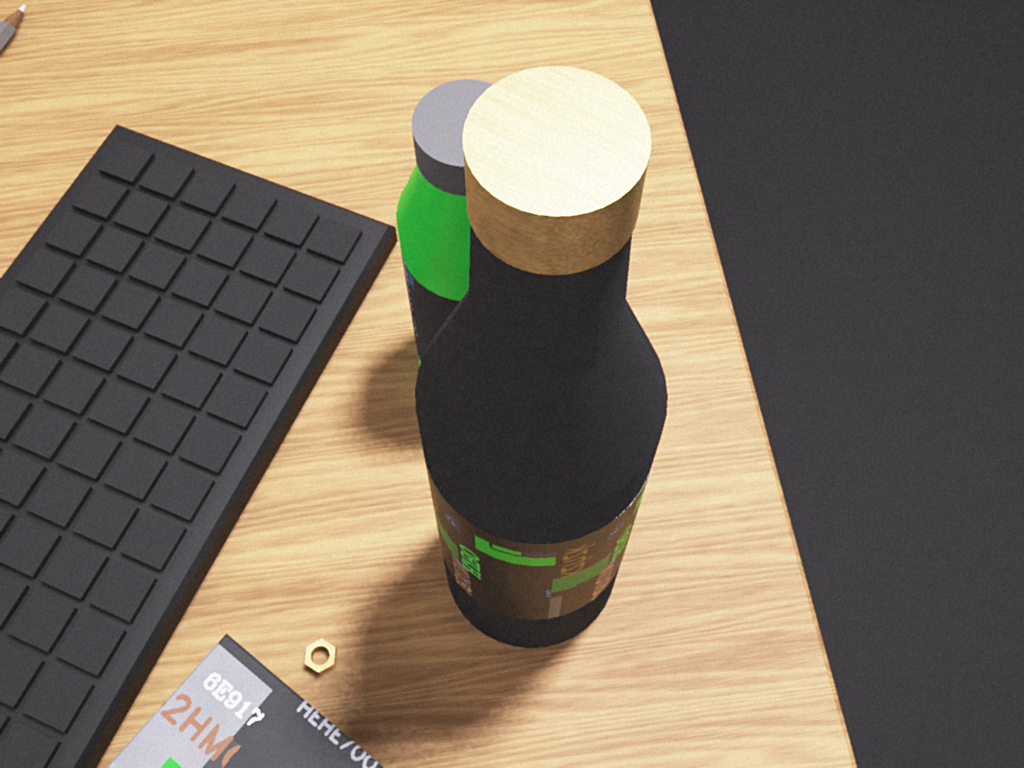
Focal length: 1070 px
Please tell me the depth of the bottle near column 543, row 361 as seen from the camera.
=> 20.6 cm
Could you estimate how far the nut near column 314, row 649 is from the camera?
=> 36.1 cm
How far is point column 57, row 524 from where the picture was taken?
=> 36.8 cm
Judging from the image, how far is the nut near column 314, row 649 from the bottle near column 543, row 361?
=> 19.5 cm
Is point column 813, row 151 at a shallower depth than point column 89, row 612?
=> nope
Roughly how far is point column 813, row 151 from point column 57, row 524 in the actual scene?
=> 123.6 cm
